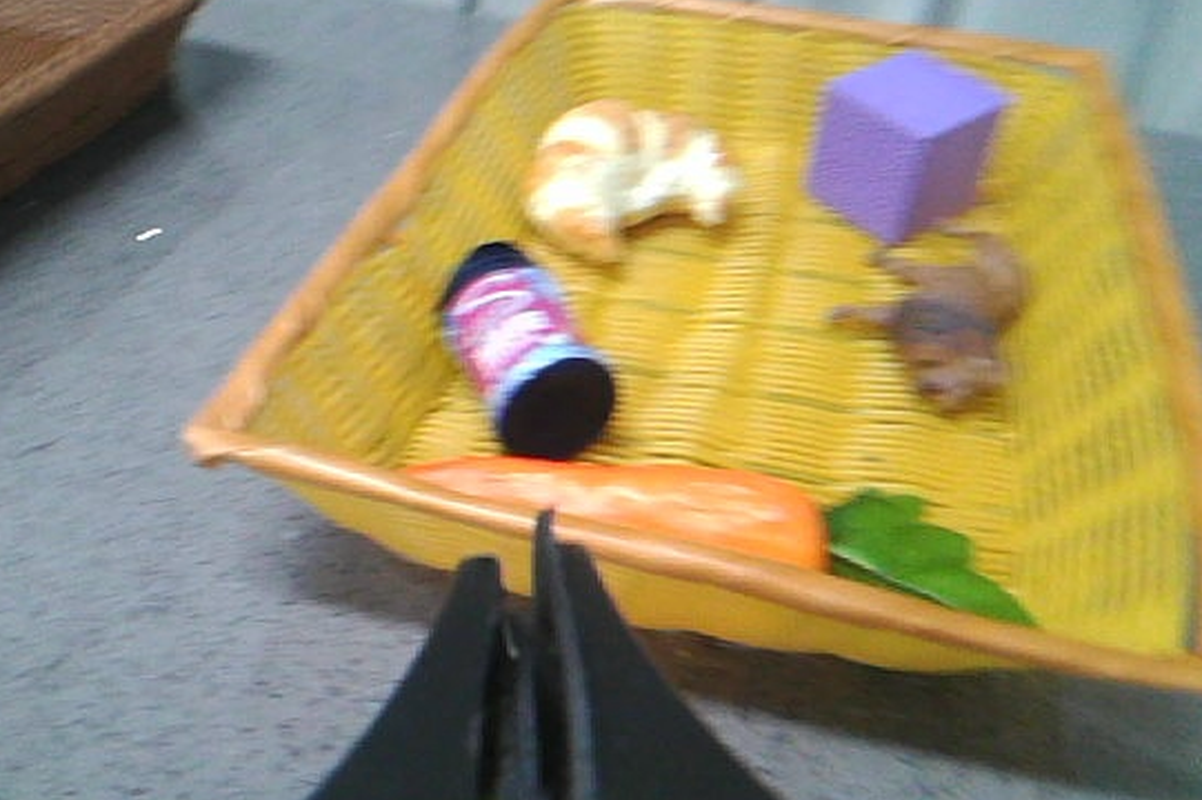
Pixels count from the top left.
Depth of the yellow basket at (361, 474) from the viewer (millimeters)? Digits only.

294

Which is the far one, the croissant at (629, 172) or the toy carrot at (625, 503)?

croissant

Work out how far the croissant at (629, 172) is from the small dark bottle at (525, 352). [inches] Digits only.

6.3

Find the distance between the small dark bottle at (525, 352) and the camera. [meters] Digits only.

0.371

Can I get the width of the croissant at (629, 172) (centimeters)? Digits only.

9.4

